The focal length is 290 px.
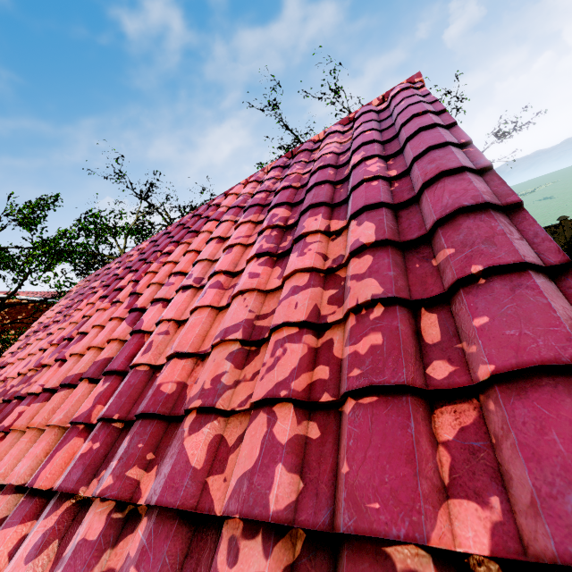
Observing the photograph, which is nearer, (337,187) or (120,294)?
(337,187)

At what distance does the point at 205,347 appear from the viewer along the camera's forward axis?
2320 millimetres

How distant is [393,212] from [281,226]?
4.15 feet

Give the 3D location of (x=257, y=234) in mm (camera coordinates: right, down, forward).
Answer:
(-314, -573, 3191)

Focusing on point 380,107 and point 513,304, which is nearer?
point 513,304

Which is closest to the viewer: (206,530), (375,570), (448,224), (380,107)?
(375,570)

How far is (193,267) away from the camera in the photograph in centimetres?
364

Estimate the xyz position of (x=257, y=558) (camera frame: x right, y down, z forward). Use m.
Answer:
(-0.10, 0.98, 1.03)

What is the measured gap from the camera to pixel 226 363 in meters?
1.91

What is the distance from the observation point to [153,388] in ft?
7.14

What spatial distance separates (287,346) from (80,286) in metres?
8.73

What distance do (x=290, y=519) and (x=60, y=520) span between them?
1.71 m

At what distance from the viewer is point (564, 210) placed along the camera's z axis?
25.6 meters

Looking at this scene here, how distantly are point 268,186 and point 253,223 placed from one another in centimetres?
102

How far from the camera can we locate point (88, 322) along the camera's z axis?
4.65m

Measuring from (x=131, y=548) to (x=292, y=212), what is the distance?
9.65 ft

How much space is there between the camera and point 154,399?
80.8 inches

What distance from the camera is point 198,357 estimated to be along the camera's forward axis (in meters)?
2.31

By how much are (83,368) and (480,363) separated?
403 centimetres

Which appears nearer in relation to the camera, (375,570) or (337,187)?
(375,570)

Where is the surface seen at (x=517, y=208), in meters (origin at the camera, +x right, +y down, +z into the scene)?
(1.27, -0.42, 1.57)

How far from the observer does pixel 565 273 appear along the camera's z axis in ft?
3.93

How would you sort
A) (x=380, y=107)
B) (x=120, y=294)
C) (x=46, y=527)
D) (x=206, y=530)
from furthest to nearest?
(x=120, y=294)
(x=380, y=107)
(x=46, y=527)
(x=206, y=530)
